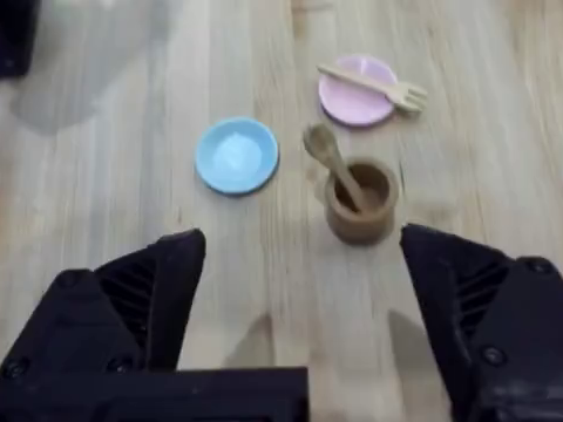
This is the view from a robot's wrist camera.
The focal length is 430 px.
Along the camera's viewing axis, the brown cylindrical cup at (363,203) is 0.357 m out.
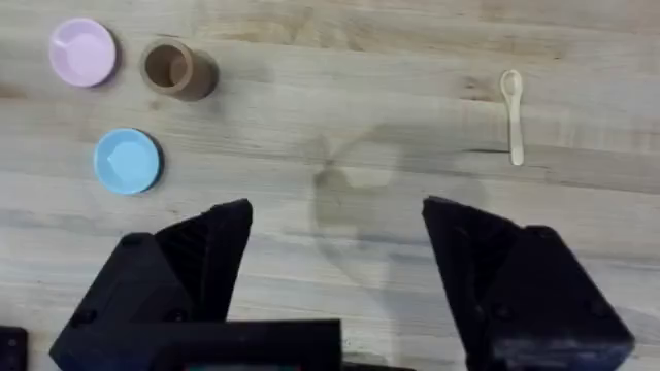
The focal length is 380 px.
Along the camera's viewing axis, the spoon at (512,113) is 0.444 m out.
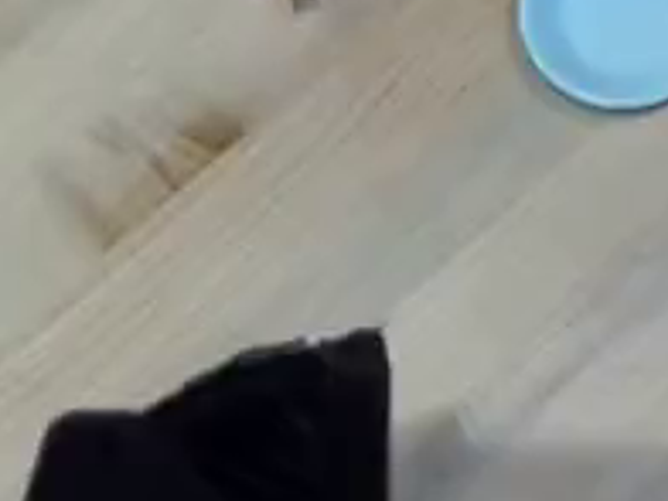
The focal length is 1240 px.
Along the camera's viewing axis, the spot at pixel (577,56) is 0.478 m out.
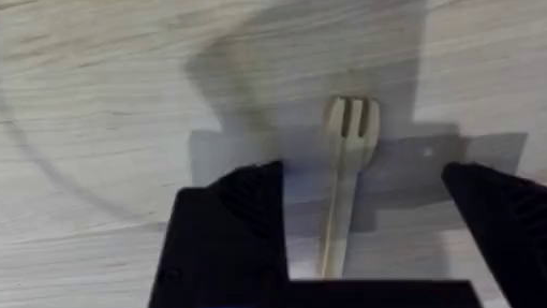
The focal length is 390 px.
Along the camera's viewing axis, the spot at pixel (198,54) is 0.177 m out.
